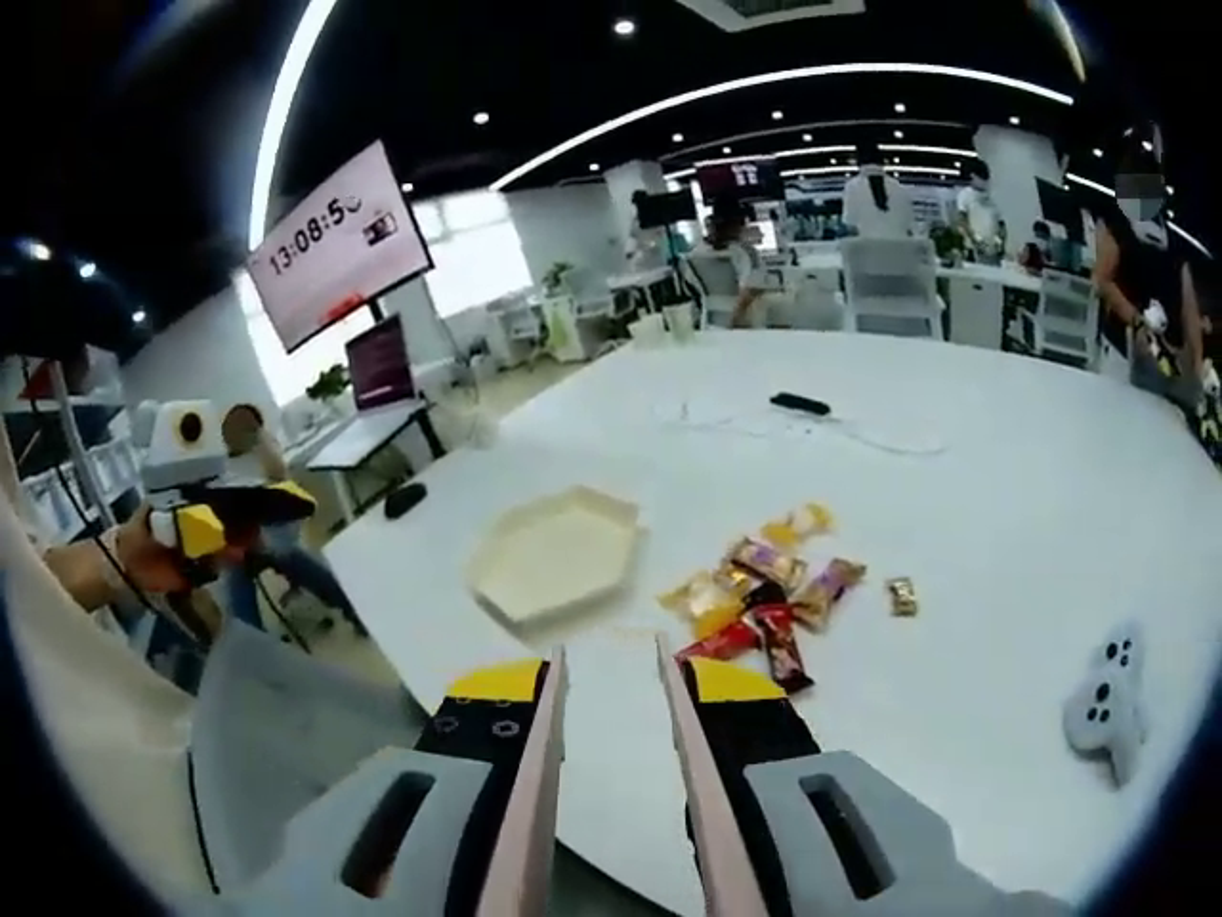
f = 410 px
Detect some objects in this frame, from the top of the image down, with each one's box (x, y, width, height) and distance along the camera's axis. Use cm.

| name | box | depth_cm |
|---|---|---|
| large display screen | [248, 141, 185, 211] | 64.9 |
| large display screen | [695, 159, 90, 44] | 215.1 |
| white office chair | [840, 237, 105, 103] | 136.0 |
| white office chair | [684, 252, 55, 77] | 197.7 |
| white office chair | [771, 267, 75, 64] | 225.6 |
| white cup | [663, 302, 32, 40] | 106.0 |
| white cup | [628, 313, 38, 35] | 117.7 |
| black computer mouse | [384, 481, 44, 39] | 70.5 |
| beige hexagonal tray | [468, 485, 174, 140] | 48.4 |
| yellow candy packet | [760, 502, 74, 48] | 40.1 |
| yellow candy packet | [659, 571, 86, 69] | 34.6 |
| small gold candy | [886, 577, 32, 40] | 28.8 |
| red candy packet | [752, 606, 61, 87] | 31.2 |
| red candy packet | [674, 621, 86, 40] | 31.1 |

